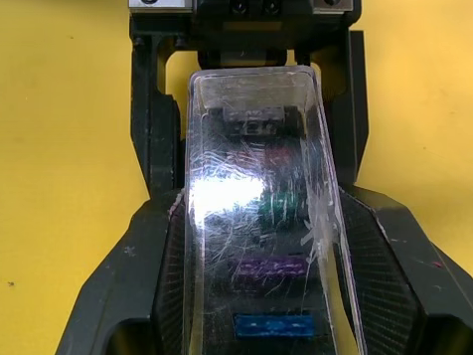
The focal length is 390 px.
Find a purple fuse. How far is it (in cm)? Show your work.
Location: (267, 267)
Endpoints: (237, 268), (308, 266)
Size in pixels = sqrt((308 - 237)^2 + (268 - 266)^2) = 71 px
Real size ≈ 1.6 cm
Distance from the camera = focal length * real size / size in pixels = 390 * 1.6 / 71 = 8.8 cm
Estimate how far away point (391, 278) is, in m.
0.066
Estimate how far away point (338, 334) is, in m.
0.083
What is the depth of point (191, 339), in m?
0.084
